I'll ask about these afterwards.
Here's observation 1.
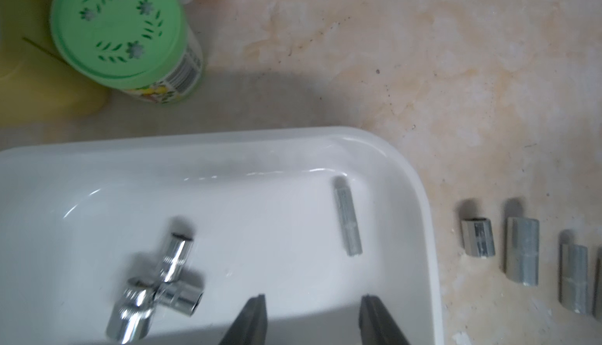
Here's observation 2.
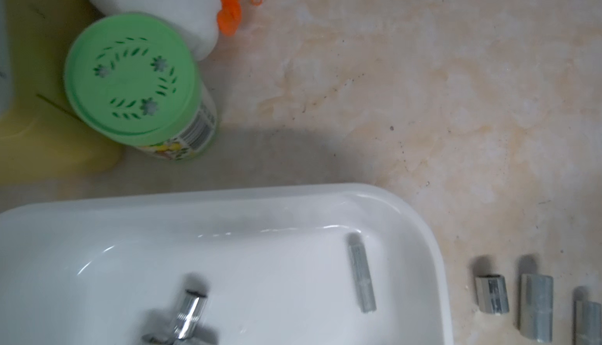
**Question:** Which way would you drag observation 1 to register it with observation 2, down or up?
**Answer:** down

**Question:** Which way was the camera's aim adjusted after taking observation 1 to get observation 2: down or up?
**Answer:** up

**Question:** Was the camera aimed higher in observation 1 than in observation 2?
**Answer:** no

